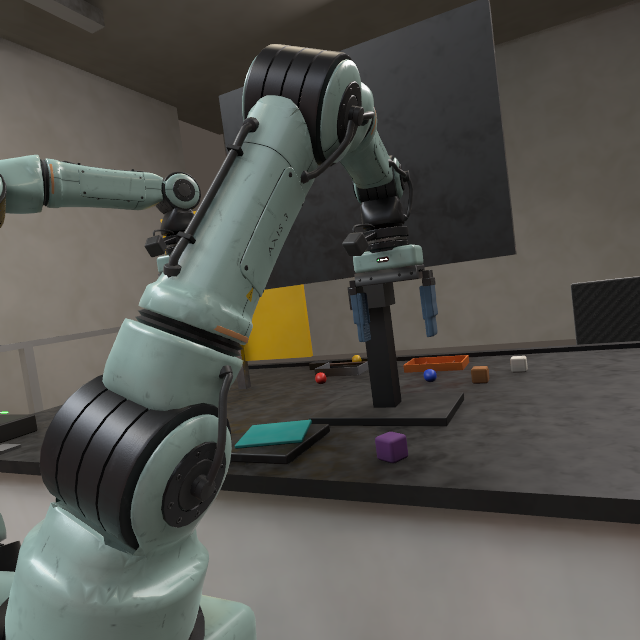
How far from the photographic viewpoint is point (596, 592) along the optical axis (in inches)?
25.10

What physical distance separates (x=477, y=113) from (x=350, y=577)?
844mm

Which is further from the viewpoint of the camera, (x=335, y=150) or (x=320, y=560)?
(x=320, y=560)

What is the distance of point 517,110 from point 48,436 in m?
7.364

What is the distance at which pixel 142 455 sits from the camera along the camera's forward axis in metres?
0.304

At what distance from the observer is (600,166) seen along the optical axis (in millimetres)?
6156

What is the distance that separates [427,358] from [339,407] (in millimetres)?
580

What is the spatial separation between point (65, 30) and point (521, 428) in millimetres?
5817

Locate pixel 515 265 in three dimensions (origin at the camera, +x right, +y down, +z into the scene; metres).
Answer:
(2.708, -0.755, 6.719)

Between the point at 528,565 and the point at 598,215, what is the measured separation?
6669 mm

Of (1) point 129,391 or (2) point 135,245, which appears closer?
(1) point 129,391

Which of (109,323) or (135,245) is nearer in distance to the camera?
(109,323)

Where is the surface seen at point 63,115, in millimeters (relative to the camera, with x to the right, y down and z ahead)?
(-2844, -2267, 5378)

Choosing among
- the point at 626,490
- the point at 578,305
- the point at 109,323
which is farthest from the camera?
the point at 109,323

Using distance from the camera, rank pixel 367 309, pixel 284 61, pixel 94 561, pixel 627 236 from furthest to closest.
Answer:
1. pixel 627 236
2. pixel 367 309
3. pixel 284 61
4. pixel 94 561

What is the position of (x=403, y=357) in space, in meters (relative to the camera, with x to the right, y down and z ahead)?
(0.300, 0.135, 1.741)

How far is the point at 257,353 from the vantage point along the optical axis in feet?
5.220

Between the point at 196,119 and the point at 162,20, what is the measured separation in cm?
274.4

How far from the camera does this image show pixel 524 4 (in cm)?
550.6

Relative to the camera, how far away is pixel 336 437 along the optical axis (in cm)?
95.7

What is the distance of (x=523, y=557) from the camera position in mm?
673

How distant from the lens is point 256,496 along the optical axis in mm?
862

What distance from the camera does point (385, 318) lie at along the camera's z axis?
105.0cm
